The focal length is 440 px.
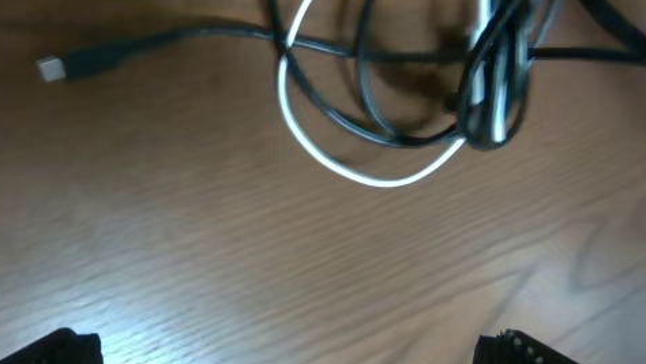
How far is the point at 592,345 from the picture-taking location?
0.35 metres

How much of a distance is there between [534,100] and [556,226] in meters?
0.09

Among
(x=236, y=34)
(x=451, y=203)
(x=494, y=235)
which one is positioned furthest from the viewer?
(x=494, y=235)

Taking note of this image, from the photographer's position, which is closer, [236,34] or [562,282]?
[236,34]

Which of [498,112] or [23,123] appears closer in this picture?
[23,123]

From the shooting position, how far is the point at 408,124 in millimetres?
251

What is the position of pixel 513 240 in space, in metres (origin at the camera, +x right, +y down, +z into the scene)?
(0.125, 0.039, 0.301)

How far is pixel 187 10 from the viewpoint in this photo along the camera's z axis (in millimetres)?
186

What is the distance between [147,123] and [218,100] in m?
0.03

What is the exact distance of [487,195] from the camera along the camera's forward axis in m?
0.29

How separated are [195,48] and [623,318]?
1.294ft

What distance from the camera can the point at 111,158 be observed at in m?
0.17

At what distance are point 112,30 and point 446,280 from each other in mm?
219

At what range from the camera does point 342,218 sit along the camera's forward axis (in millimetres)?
228

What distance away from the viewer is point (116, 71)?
0.561 ft

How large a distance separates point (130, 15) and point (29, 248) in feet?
0.32

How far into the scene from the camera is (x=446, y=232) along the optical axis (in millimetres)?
268

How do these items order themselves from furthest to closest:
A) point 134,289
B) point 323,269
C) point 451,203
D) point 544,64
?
point 544,64 > point 451,203 > point 323,269 > point 134,289

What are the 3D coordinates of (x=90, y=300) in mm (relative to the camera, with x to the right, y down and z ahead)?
(-92, 47, 166)

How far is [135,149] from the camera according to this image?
17.5 cm

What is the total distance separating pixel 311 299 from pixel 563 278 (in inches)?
8.38

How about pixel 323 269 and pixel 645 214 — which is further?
pixel 645 214

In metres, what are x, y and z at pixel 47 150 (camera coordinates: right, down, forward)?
(-0.103, -0.012, 0.158)
